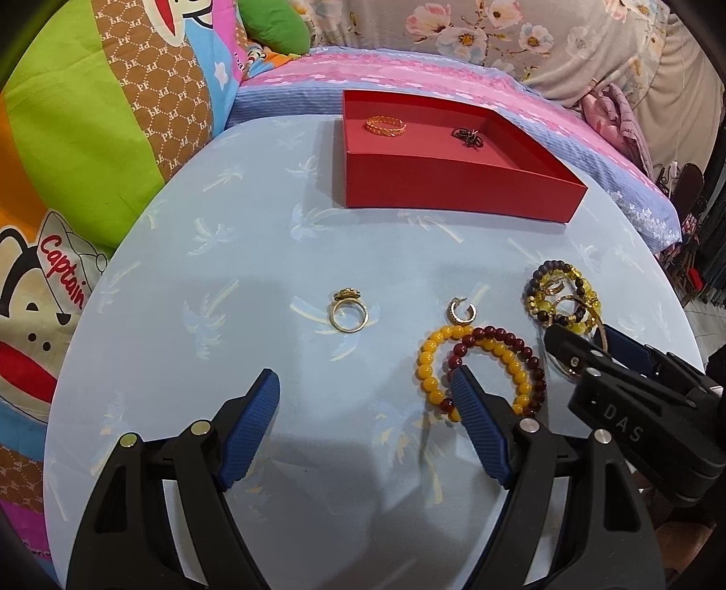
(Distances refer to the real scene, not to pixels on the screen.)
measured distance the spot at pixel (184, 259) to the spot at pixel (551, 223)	332 mm
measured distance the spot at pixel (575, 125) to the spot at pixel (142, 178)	1155 mm
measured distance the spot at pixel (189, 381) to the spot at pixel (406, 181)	196 mm
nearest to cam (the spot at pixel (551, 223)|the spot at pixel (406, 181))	the spot at pixel (406, 181)
